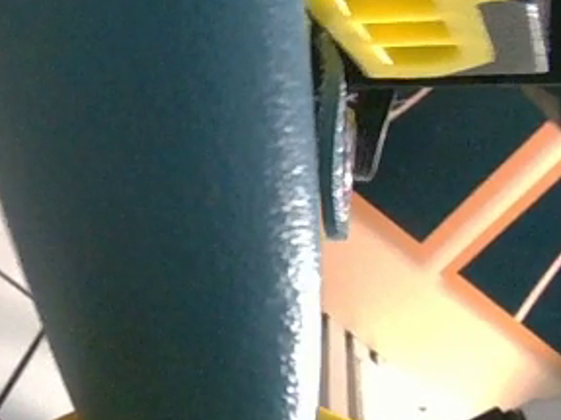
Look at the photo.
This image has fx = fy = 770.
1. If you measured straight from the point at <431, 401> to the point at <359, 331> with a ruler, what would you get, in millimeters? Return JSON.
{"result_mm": 95}
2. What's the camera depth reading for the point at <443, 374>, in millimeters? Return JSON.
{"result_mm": 772}
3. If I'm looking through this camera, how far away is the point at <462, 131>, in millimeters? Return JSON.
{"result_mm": 677}
